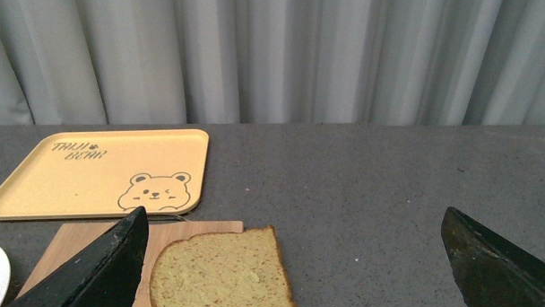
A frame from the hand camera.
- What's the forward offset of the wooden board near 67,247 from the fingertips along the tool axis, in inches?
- 9.2 inches.
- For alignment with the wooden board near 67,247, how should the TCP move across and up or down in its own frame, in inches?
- Left: 9.7 inches, down: 10.6 inches.
